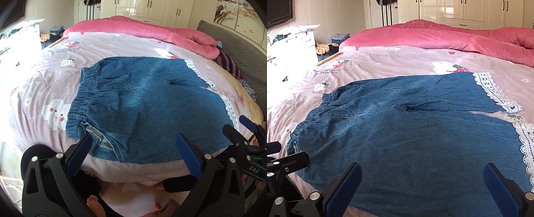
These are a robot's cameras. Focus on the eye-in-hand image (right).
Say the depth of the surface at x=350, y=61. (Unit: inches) Approximately 28.9 in.
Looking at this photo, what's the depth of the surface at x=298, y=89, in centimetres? 51.6 cm, roughly.
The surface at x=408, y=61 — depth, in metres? Roughly 0.597 m from the viewpoint.
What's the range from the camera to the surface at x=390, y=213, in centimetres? Maybe 15.4 cm.
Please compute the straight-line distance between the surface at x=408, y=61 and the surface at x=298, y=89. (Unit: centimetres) The distance is about 47.6 cm.
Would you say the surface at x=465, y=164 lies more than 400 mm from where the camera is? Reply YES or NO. NO
